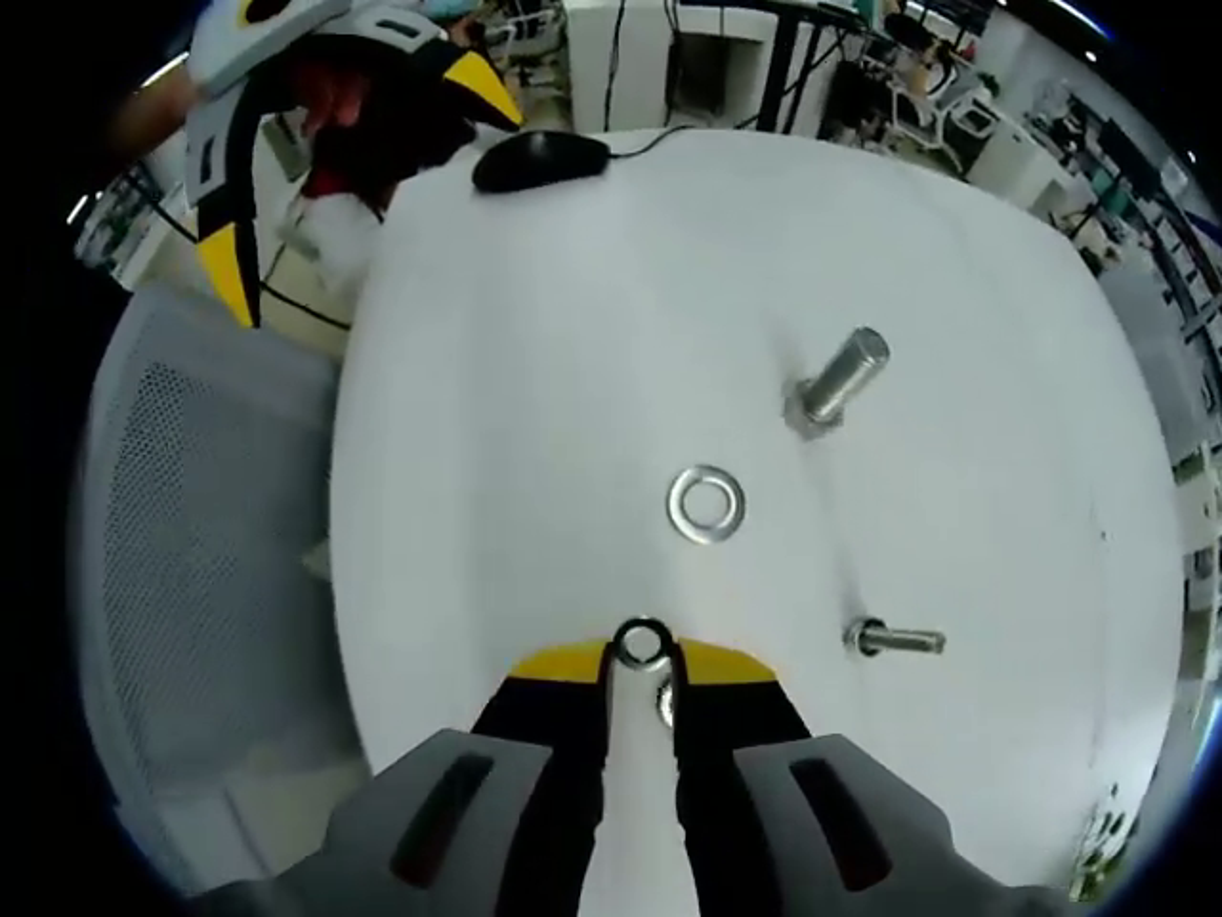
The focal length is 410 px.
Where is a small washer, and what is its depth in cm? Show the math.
Location: (694, 476)
Endpoints: (667, 504), (743, 504)
Size in pixels = 743 - 667 = 76 px
Physical size: about 3.5 cm
Distance = focal length * physical size / size in pixels = 410 * 3.5 / 76 = 18.9 cm
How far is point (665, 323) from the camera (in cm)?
20.7
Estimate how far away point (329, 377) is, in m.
0.205
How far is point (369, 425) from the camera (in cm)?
19.3
